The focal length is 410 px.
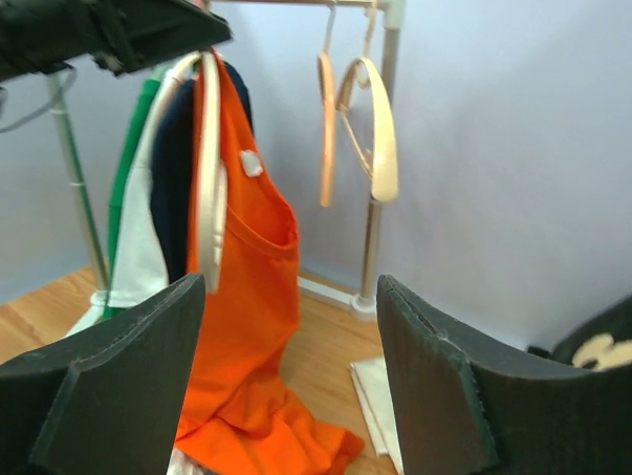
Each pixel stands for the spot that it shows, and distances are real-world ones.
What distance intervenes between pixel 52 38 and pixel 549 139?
2.077 ft

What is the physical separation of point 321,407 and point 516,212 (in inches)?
17.42

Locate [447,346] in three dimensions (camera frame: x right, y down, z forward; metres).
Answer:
(0.027, 0.022, 0.084)

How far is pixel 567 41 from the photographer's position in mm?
559

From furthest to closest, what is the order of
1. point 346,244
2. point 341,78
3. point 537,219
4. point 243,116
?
1. point 346,244
2. point 341,78
3. point 537,219
4. point 243,116

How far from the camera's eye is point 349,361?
0.693m

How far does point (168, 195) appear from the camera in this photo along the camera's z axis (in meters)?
0.420

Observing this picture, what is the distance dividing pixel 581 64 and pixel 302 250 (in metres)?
0.624

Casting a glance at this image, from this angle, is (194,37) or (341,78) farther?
(341,78)

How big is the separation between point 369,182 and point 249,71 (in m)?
0.349

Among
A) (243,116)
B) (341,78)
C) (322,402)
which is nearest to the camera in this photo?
(243,116)

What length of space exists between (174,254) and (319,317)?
16.43 inches

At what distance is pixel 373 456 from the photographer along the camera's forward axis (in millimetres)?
542

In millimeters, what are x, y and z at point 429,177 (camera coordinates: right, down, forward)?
(203, -108, 734)

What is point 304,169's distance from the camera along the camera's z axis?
0.872 meters

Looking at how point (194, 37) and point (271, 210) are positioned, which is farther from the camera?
point (271, 210)

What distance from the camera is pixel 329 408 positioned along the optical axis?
1.991ft

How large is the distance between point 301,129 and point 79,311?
55.9cm

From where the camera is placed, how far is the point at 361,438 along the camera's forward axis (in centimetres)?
54.2

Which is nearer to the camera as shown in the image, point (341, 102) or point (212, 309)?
point (212, 309)

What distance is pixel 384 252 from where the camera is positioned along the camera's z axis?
0.845 m

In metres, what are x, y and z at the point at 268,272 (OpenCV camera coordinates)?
(-0.049, 0.035, 0.421)

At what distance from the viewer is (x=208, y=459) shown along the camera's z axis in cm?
42.0
